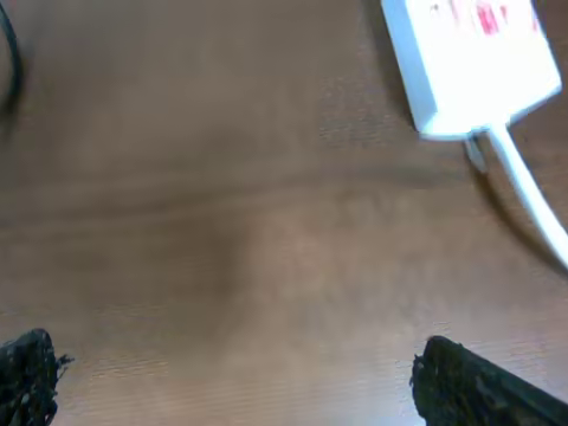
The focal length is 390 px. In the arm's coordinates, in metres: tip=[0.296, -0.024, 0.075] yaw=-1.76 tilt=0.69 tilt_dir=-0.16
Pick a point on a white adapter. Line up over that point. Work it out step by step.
White adapter: pixel (471, 43)
Spot straight below the gripper: (246, 336)
Gap right in the picture: about 0.109 m
Gap up in the picture: about 0.135 m
Picture right, in the arm's axes = (cos(yaw), sin(yaw)) = (cos(-1.76), sin(-1.76)) = (-0.188, -0.982)
Picture up, in the arm's axes = (-sin(yaw), cos(yaw)) = (0.982, -0.188)
Move = gap right * picture right + gap up * picture up = 0.109 * (-0.188, -0.982) + 0.135 * (0.982, -0.188) = (0.112, -0.132) m
Target = tip + move = (0.296, -0.024) + (0.112, -0.132) = (0.408, -0.156) m
Distance to move = sqrt(0.112^2 + (-0.132)^2) = 0.173 m
Lined up already (within 0.02 m)? 0.173 >= 0.02, so no
